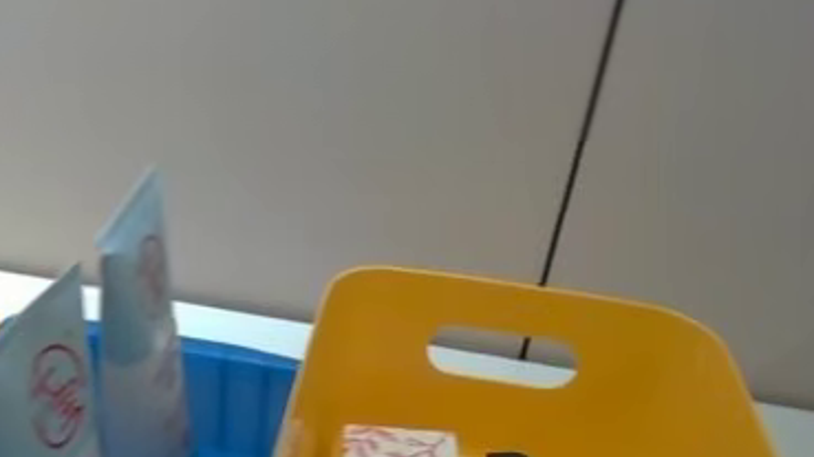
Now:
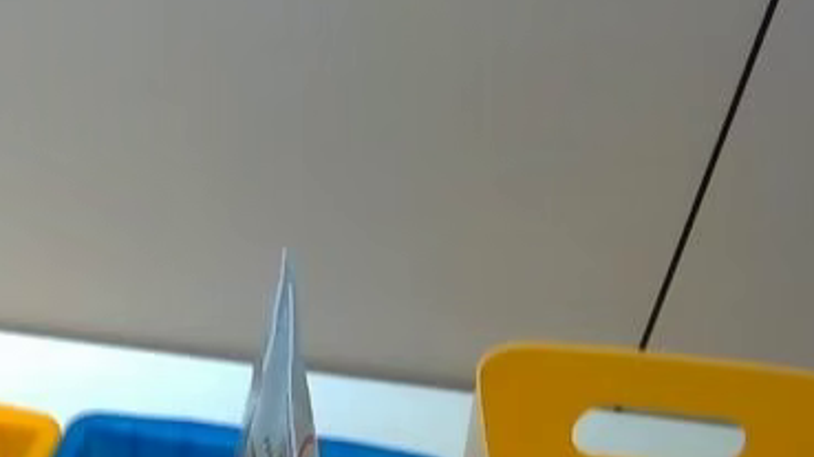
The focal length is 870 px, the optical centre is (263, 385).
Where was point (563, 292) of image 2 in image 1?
[463, 245]
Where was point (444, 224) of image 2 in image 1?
[355, 180]
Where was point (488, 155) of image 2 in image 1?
[389, 120]
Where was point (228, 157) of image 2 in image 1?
[170, 118]
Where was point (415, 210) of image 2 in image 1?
[330, 168]
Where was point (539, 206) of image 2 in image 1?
[436, 166]
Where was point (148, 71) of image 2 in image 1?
[102, 42]
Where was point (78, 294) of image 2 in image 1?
[50, 237]
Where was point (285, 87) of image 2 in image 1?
[215, 57]
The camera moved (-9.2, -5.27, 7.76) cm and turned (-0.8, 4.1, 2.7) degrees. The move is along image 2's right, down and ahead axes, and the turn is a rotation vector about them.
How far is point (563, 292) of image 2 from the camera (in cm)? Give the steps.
In image 1: (463, 245)
Lens distortion: small
With the camera's turn undone = (463, 245) rotated by (0.8, -4.1, -2.7) degrees = (392, 227)
Parallax in x = 392 − 563 = -171 px
Pixels from centre = 392 − 263 = 129 px
Depth = (focal length × move right − pixels from centre × move ahead) / parallax = (870 × (-9.2) − 129 × 7.76) / (-171) = (-8004 − 1001.04) / (-171) = -9005.04 / (-171) = 52.7 cm
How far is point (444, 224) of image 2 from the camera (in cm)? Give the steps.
In image 1: (355, 180)
Lens distortion: small
With the camera's turn undone = (355, 180) rotated by (0.8, -4.1, -2.7) degrees = (283, 165)
Parallax in x = 283 − 444 = -161 px
Pixels from centre = 283 − 263 = 20 px
Depth = (focal length × move right − pixels from centre × move ahead) / parallax = (870 × (-9.2) − 20 × 7.76) / (-161) = (-8004 − 155.2) / (-161) = -8159.2 / (-161) = 50.7 cm
